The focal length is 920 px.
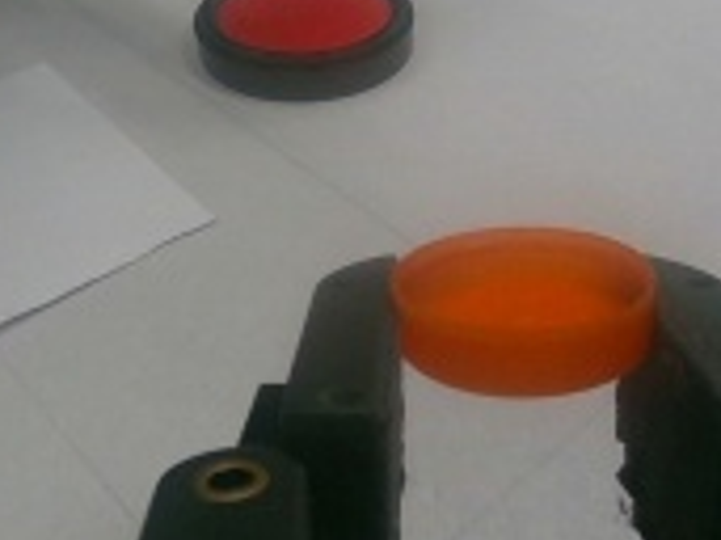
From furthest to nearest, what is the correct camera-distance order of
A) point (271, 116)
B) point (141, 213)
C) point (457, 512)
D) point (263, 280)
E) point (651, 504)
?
point (271, 116) > point (141, 213) > point (263, 280) > point (457, 512) > point (651, 504)

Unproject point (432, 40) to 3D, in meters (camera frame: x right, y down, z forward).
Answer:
(0.024, -0.076, 0.302)

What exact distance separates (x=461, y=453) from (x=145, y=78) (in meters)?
0.17

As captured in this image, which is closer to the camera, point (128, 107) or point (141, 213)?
point (141, 213)

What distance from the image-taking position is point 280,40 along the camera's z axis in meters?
0.28

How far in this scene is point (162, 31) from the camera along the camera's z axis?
31.0 centimetres

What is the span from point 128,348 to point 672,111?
168mm

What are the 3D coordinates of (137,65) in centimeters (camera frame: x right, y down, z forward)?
(-7.0, -6.4, 29.5)

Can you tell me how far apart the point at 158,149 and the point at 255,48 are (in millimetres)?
44

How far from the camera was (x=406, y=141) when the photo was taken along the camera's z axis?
261 mm

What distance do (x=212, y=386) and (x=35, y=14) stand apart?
7.22 inches

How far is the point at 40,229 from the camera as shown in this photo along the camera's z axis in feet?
0.78

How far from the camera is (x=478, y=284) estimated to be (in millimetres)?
114

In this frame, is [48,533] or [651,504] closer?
[651,504]

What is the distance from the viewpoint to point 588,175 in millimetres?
246

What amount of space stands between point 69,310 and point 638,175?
150 millimetres

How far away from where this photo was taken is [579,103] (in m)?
0.27

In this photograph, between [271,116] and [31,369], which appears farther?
[271,116]

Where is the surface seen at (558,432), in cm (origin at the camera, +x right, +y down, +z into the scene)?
(4.1, 3.3, 18.5)

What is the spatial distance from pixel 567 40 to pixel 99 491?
0.674 ft

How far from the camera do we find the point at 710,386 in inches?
2.96

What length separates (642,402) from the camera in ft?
0.30

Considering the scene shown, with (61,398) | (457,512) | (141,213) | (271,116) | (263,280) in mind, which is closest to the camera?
(457,512)
